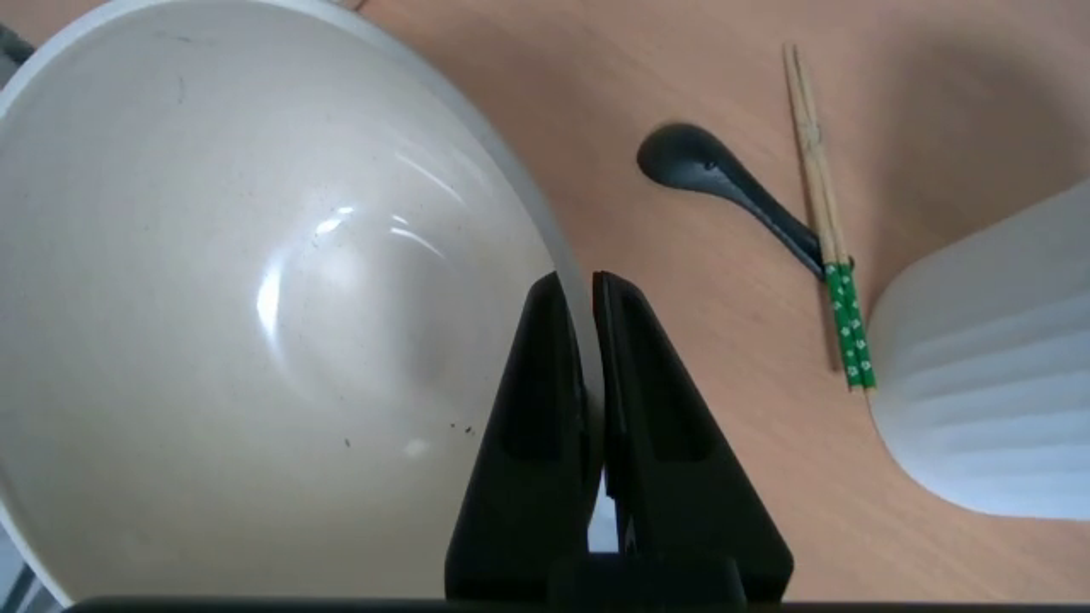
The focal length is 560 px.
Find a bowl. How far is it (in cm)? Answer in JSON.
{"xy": [256, 324], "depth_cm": 16.6}
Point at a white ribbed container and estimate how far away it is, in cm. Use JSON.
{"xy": [1005, 375], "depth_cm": 22.2}
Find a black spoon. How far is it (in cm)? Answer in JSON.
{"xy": [724, 179], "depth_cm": 30.8}
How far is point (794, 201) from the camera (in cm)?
33.5
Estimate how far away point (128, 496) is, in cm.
14.3
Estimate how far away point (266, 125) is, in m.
0.139
